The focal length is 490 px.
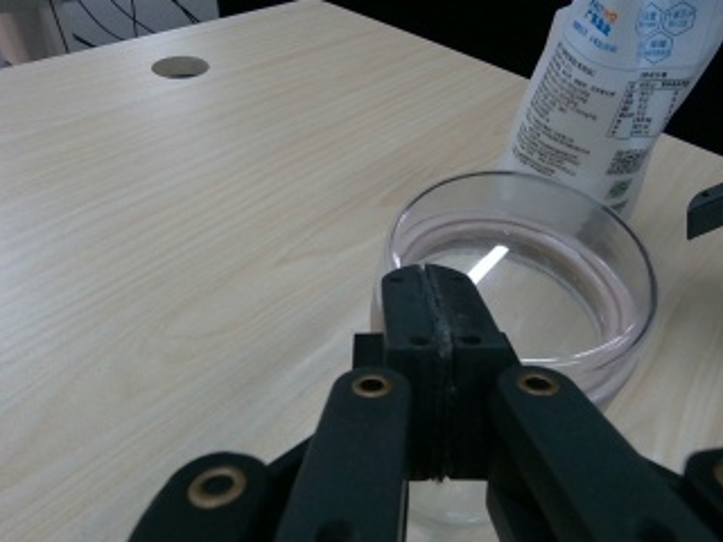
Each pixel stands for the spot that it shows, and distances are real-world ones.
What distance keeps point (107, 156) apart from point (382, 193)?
0.192m

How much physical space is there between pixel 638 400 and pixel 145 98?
410 millimetres

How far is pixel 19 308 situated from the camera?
0.805ft

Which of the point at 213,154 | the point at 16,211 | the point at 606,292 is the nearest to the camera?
the point at 606,292

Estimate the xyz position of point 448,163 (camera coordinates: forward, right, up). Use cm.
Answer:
(36.7, 6.6, 8.1)

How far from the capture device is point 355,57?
49.0 centimetres

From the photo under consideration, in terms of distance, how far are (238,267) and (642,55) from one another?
0.224m

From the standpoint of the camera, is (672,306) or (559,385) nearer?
(559,385)

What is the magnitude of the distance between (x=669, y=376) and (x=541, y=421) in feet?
0.734

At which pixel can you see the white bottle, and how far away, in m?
(631, 93), 0.218 m

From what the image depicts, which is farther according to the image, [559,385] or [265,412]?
[265,412]

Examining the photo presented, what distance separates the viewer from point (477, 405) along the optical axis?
0.263 feet

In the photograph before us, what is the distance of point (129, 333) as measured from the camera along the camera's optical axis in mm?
239

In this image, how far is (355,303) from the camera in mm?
262

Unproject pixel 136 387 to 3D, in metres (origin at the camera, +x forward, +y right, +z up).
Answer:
(0.219, -0.099, -0.051)

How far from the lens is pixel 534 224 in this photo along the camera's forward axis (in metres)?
0.168

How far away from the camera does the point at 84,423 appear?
0.206 metres

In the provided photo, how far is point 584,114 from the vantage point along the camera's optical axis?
0.229 m
